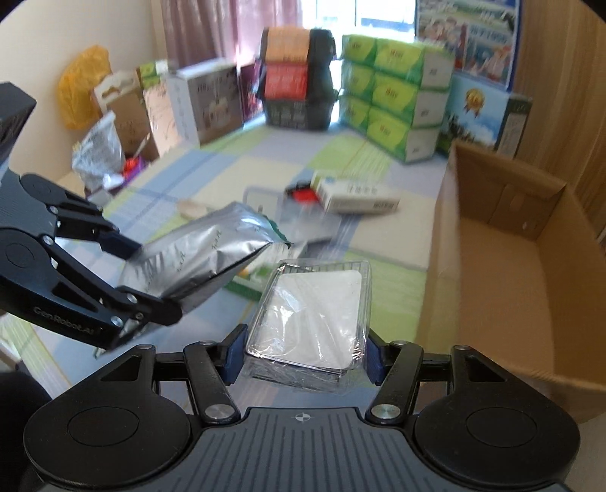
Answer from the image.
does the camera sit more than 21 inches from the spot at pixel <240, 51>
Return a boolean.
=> true
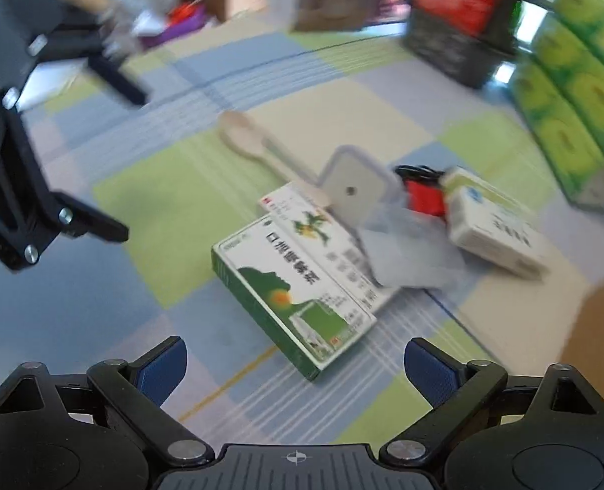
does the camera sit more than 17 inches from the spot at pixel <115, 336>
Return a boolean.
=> false
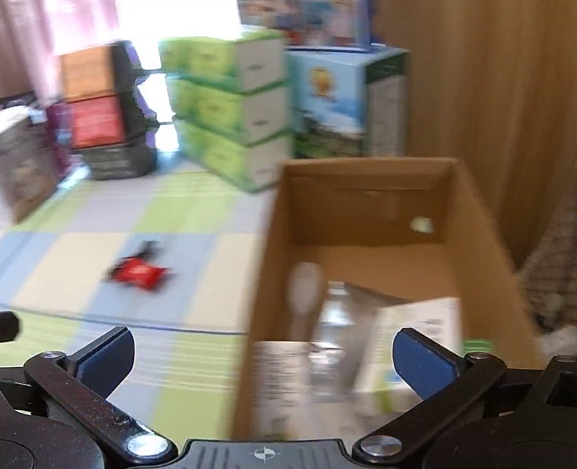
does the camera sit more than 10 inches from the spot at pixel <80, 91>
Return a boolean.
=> true
